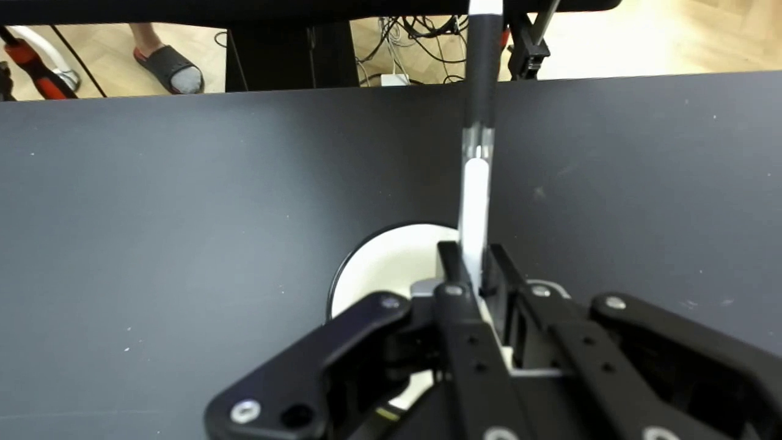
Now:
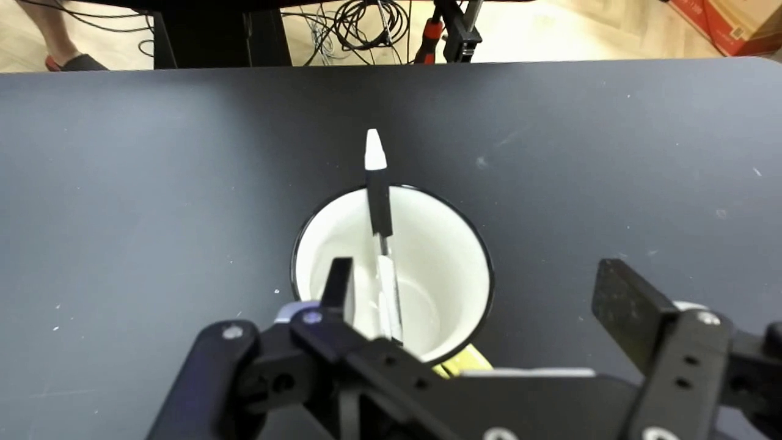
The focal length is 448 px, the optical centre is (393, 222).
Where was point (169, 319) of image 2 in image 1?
[224, 347]
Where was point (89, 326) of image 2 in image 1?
[155, 348]
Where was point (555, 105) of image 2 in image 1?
[626, 128]
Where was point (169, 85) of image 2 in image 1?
[235, 108]
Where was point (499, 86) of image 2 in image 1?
[565, 107]
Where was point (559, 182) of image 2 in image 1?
[624, 218]
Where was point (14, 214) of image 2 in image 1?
[95, 237]
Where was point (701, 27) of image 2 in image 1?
out of view
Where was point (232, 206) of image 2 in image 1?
[286, 235]
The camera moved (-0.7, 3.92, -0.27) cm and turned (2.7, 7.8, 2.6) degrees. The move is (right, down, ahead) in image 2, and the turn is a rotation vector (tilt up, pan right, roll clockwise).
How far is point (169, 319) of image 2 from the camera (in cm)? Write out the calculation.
Same point in image 1: (224, 347)
Lens distortion: small
Without the rotation = (224, 347) rotated by (-2.7, -7.8, -2.6) degrees = (154, 389)
Shift in y = 389 - 319 = 70 px
Pixels from centre = 389 - 222 = 167 px
Depth = (focal length * move down - pixels from centre * move ahead) / shift = (448 * 3.92 - 167 * (-0.27)) / 70 = (1756.16 - (-45.09)) / 70 = 1801.25 / 70 = 25.7 cm
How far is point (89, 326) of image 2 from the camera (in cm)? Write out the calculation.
Same point in image 1: (155, 348)
Lens distortion: small
Without the rotation = (155, 348) rotated by (-2.7, -7.8, -2.6) degrees = (73, 397)
Shift in y = 397 - 326 = 71 px
Pixels from centre = 397 - 222 = 175 px
Depth = (focal length * move down - pixels from centre * move ahead) / shift = (448 * 3.92 - 175 * (-0.27)) / 71 = (1756.16 - (-47.25)) / 71 = 1803.41 / 71 = 25.4 cm
